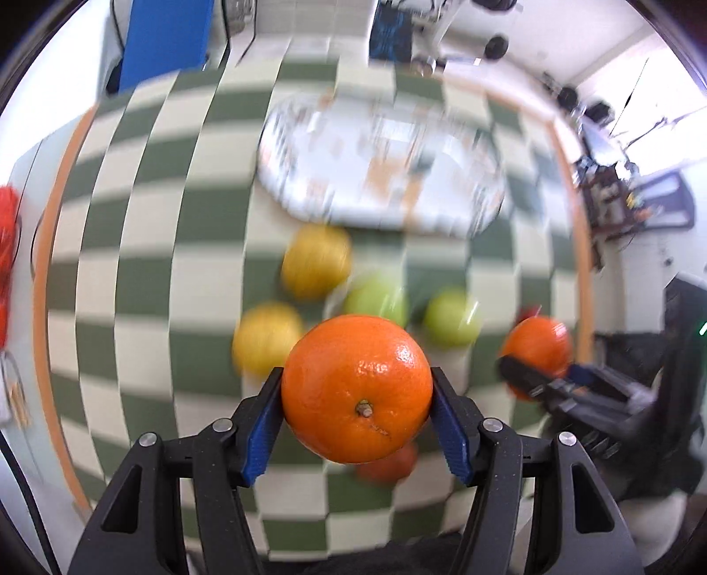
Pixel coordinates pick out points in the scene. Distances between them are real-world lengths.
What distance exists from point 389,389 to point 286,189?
0.22m

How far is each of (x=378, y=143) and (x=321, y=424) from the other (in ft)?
0.97

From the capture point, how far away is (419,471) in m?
0.28

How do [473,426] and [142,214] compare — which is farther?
[142,214]

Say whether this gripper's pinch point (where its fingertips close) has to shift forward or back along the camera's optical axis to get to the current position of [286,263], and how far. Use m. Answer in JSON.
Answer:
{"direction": "forward", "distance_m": 0.094}

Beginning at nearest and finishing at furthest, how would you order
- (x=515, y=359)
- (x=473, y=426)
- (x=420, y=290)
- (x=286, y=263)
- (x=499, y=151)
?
(x=473, y=426) → (x=515, y=359) → (x=286, y=263) → (x=420, y=290) → (x=499, y=151)

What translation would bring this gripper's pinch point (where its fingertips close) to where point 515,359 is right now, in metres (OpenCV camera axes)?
(0.112, 0.007, 0.032)

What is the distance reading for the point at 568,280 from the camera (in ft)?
1.11

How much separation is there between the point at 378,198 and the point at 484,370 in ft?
0.78

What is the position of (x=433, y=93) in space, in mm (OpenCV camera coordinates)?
(116, -309, 306)

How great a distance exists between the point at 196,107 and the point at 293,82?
0.13m

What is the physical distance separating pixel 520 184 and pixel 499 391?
0.30m

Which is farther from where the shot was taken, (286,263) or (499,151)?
(499,151)

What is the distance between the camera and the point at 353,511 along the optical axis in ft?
0.85

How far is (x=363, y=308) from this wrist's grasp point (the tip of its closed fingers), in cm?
10.0

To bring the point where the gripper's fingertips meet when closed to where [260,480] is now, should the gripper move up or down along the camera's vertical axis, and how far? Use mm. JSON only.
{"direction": "down", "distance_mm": 166}

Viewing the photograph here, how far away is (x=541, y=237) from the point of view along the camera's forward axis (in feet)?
1.08

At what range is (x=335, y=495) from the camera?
0.26m

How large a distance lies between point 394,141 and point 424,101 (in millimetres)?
114

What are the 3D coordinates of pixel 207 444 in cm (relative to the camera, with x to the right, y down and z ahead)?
(-4.2, 4.1, 6.1)

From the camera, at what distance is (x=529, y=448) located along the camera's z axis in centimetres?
6.3

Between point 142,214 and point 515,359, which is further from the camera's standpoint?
point 142,214

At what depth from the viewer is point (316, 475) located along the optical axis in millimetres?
254

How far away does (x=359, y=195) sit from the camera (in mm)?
268

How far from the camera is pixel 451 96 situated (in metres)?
0.31

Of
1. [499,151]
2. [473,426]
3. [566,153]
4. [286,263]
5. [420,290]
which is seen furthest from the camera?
[566,153]

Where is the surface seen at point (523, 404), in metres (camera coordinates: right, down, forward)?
(0.239, 0.148, 0.310)
